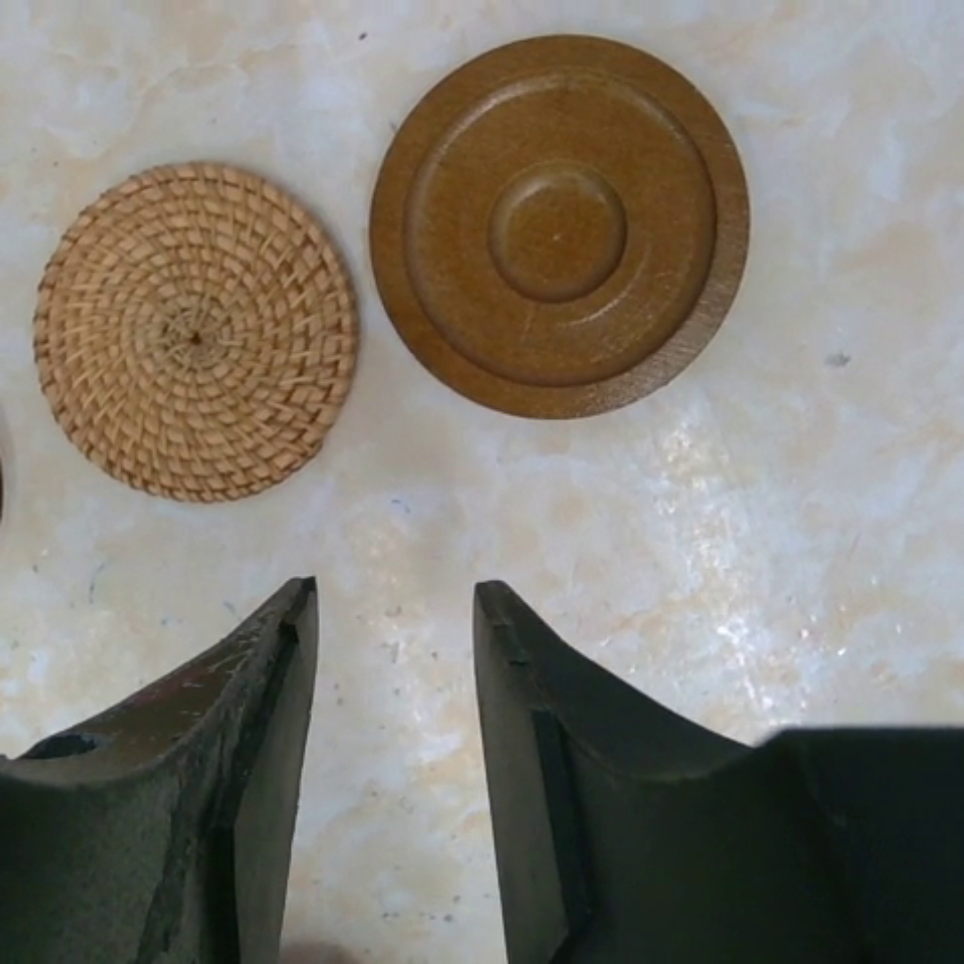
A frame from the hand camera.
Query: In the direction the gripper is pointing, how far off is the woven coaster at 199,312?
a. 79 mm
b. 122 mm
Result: b.
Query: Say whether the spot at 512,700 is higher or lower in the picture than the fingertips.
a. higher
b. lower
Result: b.
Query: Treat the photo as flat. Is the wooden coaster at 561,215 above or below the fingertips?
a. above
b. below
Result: a.
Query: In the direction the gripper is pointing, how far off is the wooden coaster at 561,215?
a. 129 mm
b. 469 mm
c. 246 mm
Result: a.
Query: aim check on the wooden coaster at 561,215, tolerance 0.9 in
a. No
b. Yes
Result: a.
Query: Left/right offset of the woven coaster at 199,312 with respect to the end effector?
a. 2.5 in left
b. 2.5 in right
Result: a.
